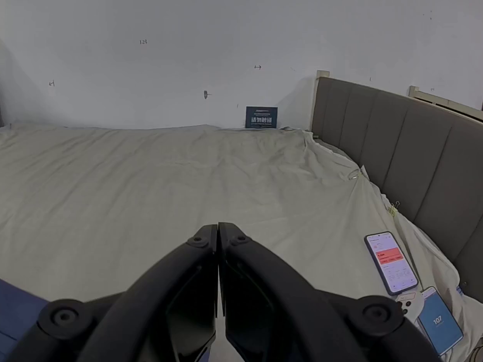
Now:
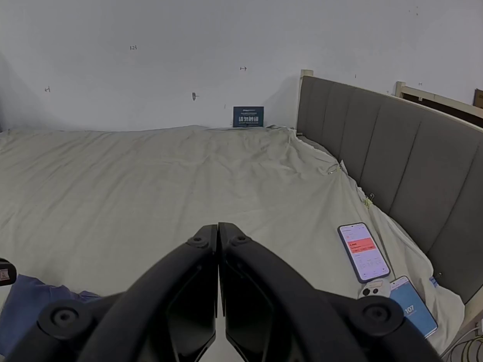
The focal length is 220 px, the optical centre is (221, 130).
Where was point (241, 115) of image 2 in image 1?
[254, 115]
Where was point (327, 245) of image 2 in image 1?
[355, 256]
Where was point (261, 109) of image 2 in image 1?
[275, 110]
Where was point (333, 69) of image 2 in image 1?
[348, 71]
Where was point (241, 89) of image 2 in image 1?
[254, 89]
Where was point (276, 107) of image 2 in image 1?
[290, 108]
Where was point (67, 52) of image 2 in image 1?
[74, 45]
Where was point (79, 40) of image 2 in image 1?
[87, 32]
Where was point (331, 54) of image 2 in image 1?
[347, 56]
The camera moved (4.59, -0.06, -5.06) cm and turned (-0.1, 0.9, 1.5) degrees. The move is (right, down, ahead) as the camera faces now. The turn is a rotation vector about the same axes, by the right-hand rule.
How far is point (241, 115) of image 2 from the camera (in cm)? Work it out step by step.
Same point in image 1: (254, 115)
Lens distortion: small
With the camera's turn undone = (254, 115) rotated by (0.1, -0.9, -1.5) degrees = (250, 114)
Shift in x = 250 - 241 = 9 px, too small to triangulate
Depth by eye: about 125.1 cm
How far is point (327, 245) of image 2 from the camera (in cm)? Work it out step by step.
Same point in image 1: (355, 256)
Lens distortion: too large to triangulate
Depth by eye: about 41.1 cm
